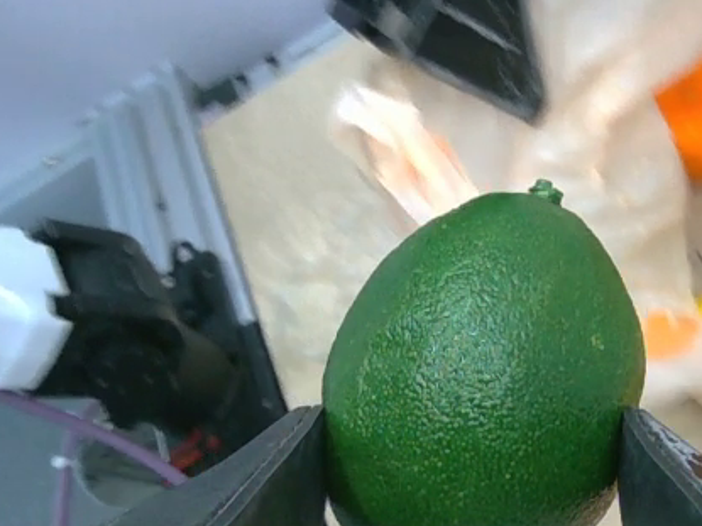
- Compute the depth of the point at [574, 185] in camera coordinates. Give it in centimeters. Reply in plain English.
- From the lens, the point at [574, 185] is about 31.1 centimeters away.
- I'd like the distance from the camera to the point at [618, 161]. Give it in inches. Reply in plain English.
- The point at [618, 161] sits 12.4 inches from the camera.
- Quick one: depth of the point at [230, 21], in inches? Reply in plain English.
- In camera coordinates, the point at [230, 21] has a depth of 25.3 inches.
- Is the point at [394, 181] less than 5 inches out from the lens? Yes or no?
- no
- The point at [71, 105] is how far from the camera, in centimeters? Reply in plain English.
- The camera sees the point at [71, 105] at a depth of 66.8 centimeters.
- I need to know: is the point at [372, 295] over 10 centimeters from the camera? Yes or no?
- yes
